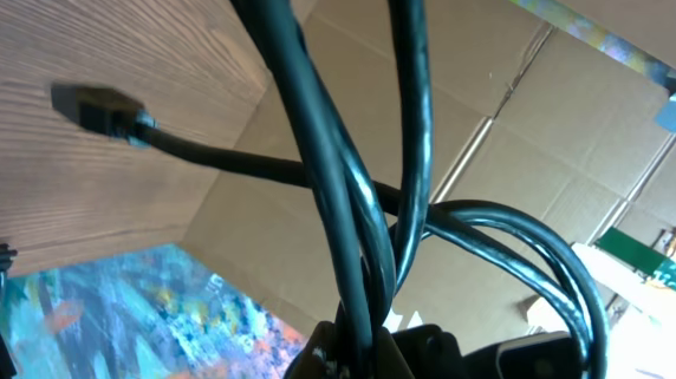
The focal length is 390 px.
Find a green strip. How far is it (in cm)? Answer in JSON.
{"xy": [615, 242], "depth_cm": 74.7}
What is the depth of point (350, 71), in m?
0.798
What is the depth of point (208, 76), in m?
0.626
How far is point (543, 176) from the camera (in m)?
0.760
